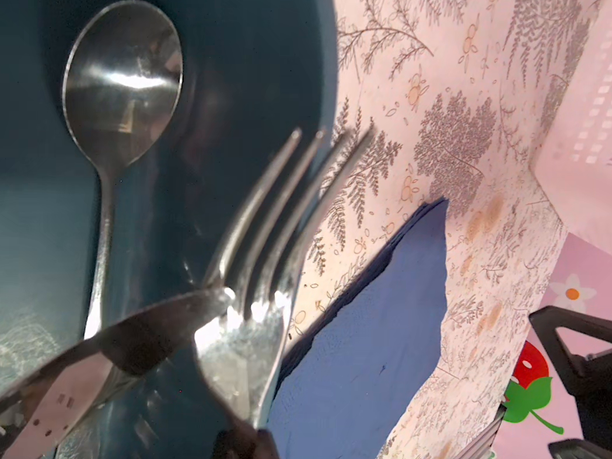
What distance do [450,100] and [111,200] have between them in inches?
9.28

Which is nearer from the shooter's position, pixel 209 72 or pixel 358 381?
pixel 209 72

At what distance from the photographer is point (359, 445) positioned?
0.348m

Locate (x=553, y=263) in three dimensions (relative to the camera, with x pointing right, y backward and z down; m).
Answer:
(0.391, -0.704, 0.051)

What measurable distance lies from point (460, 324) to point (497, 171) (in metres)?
0.159

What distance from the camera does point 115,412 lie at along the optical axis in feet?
0.487

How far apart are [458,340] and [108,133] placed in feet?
1.465

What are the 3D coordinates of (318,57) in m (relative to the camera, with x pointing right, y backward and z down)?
(0.002, -0.087, -0.035)

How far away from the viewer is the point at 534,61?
36.3cm

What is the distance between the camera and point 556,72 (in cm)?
41.0

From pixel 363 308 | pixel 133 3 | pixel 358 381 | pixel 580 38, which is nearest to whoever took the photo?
pixel 133 3

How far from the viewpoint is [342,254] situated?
0.242m

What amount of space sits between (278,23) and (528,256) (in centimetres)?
57.1

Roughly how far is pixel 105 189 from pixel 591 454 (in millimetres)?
230

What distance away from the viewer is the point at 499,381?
0.702 meters

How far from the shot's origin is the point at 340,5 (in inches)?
6.99

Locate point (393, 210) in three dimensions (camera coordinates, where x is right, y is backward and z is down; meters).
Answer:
(0.055, -0.270, -0.012)

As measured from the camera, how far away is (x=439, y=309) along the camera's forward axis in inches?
14.84

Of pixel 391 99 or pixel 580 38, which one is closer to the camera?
pixel 391 99

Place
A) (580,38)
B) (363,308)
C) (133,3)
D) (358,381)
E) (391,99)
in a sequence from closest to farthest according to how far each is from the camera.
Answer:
1. (133,3)
2. (391,99)
3. (363,308)
4. (358,381)
5. (580,38)

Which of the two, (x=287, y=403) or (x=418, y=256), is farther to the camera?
(x=418, y=256)

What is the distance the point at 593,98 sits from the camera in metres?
0.414

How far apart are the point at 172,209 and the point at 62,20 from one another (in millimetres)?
60
